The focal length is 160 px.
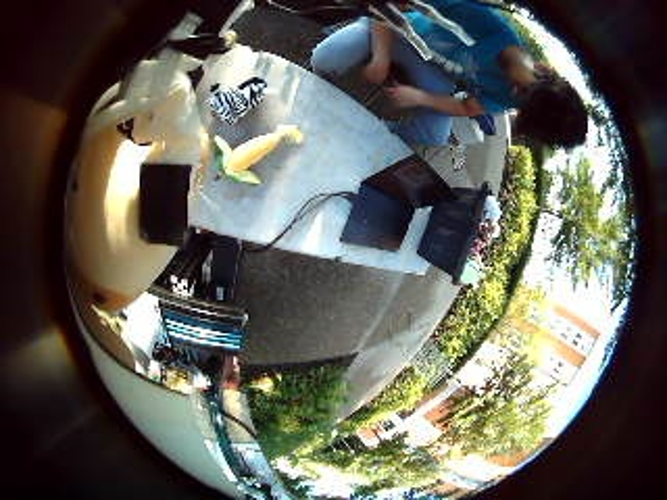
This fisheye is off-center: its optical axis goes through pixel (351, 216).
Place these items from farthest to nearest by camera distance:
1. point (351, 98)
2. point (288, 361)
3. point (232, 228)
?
1. point (288, 361)
2. point (351, 98)
3. point (232, 228)

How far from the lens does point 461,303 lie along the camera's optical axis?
10.197 feet

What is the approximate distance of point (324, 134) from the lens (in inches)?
18.01

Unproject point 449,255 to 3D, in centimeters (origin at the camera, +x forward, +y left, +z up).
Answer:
(67.1, -48.8, -12.1)

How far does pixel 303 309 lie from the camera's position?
1222 mm

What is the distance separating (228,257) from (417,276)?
6.681 ft

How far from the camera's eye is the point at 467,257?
570mm

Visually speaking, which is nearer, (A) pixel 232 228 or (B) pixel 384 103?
(A) pixel 232 228

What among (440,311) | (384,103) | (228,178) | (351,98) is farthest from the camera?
(440,311)

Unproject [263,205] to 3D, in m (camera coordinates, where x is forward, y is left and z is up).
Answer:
(0.440, 0.258, 0.076)

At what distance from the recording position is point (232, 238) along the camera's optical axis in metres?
0.562

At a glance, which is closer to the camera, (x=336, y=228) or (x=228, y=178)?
(x=228, y=178)

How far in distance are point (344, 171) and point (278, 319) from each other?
1.268 meters

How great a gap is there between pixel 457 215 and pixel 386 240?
388mm

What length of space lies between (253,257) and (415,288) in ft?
6.561

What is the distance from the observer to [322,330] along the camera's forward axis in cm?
139.8

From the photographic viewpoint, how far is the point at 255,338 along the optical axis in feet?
3.528

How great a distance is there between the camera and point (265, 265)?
98.1cm

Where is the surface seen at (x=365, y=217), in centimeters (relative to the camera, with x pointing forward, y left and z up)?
(61.5, -7.0, 4.8)

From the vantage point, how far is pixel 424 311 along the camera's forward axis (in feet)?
8.014

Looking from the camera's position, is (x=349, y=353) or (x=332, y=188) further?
(x=349, y=353)

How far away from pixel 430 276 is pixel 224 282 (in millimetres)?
2393

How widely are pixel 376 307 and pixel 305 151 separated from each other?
5.718 ft
